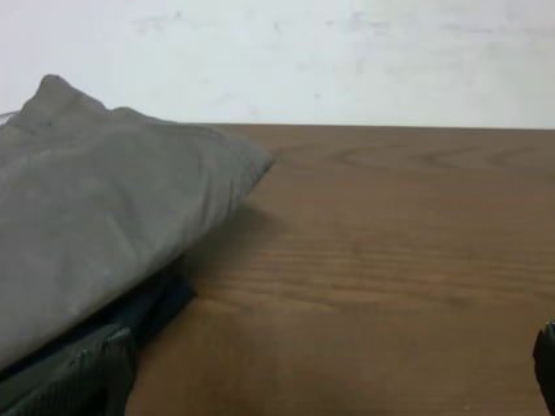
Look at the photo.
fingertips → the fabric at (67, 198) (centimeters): 20.3
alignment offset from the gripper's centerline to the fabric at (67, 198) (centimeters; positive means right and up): (-14.8, -3.2)
